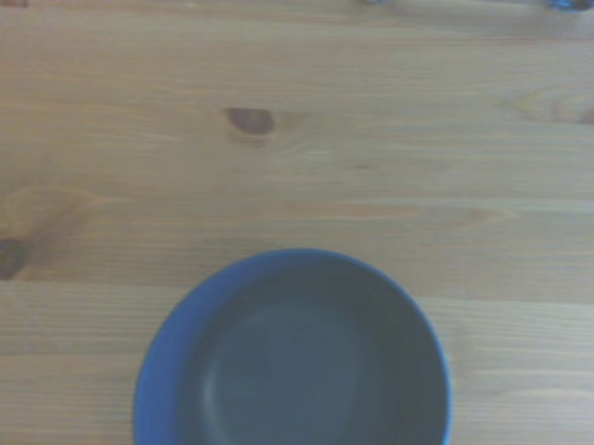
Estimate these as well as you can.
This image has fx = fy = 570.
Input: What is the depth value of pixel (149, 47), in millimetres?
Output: About 295 mm.
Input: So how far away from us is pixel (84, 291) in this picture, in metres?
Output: About 0.280 m.
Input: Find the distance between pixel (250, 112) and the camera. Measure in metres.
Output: About 0.291 m.
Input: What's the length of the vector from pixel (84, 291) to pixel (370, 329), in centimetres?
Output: About 14.0 cm.
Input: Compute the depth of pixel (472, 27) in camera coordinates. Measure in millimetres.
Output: About 298 mm.
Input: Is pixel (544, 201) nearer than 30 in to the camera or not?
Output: Yes.
